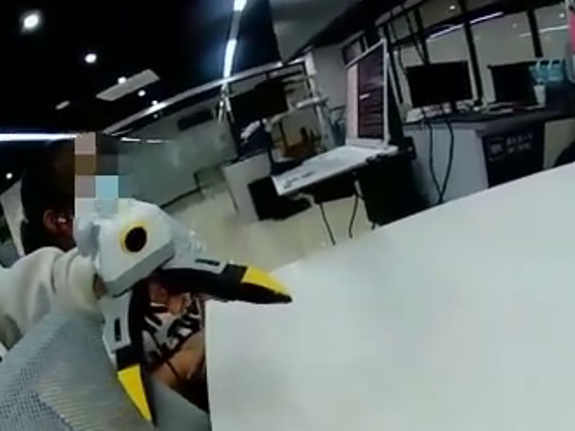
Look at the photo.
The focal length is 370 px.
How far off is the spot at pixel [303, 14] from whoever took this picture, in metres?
0.780 m from the camera.
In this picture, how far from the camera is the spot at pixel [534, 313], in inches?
Roughly 11.6 in from the viewpoint.
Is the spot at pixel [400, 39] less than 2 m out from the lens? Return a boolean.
False
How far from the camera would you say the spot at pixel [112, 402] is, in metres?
0.261 m, roughly.
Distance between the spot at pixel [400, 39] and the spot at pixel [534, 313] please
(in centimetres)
approx 507.2 cm
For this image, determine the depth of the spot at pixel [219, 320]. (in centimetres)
That's 52.9 cm.
